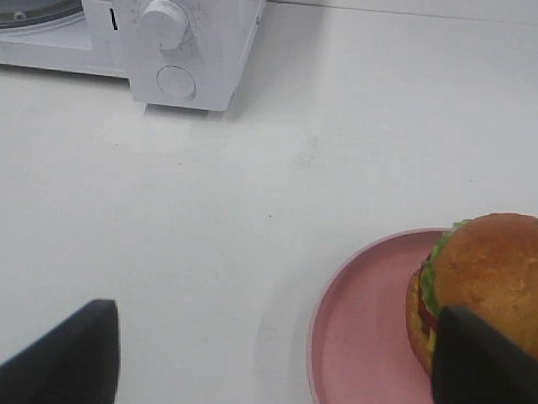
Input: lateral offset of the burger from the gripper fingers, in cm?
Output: My estimate is 11.9 centimetres to the right.
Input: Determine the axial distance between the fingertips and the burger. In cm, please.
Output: About 14.4 centimetres.
